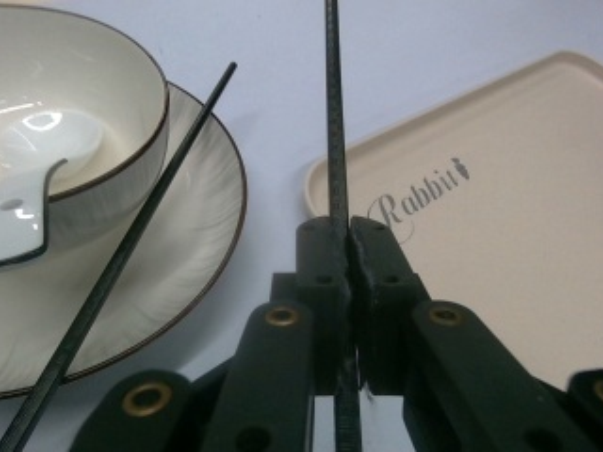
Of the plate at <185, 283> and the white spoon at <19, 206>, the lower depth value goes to the white spoon.
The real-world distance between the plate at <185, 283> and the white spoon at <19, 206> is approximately 8.0 cm.
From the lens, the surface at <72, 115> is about 19.6 cm away.
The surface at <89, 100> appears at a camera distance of 19.6 cm.
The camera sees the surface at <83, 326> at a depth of 14.8 cm.
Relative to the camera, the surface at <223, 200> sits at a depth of 20.3 cm.
